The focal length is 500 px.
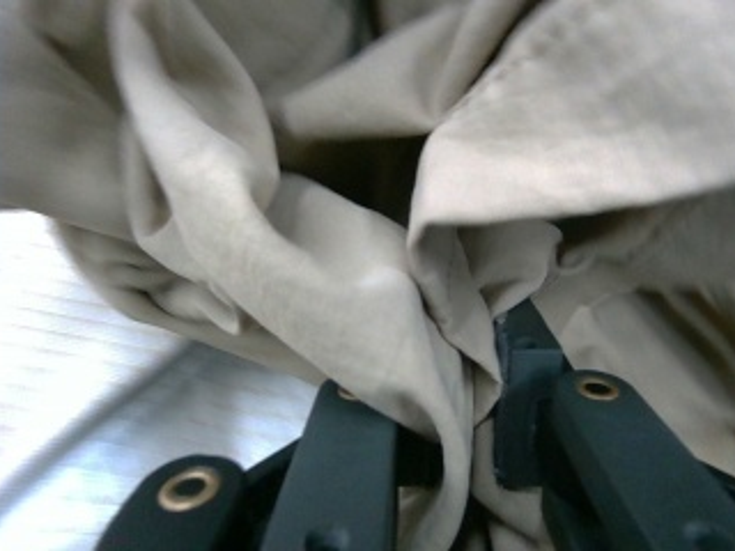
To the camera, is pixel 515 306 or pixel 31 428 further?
pixel 31 428

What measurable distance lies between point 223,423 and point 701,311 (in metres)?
0.136

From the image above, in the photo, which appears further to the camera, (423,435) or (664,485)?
(423,435)

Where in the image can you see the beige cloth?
(380, 285)

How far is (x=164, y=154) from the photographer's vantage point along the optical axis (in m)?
0.071

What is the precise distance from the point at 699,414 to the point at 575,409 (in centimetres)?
8.5

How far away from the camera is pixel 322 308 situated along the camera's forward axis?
0.067 m

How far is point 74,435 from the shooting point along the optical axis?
151 millimetres

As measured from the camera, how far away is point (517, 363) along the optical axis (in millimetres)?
74

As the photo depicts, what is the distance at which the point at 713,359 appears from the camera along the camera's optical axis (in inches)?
4.90

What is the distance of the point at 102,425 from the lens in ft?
0.497

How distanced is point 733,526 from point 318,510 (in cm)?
4.0

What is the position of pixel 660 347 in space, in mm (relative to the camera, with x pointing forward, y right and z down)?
(124, 77, 19)

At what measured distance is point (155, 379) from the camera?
15.7 centimetres

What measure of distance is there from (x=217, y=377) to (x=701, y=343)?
138 millimetres

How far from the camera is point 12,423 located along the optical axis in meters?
0.154

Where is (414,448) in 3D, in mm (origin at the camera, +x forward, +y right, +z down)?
(72, 7, 25)
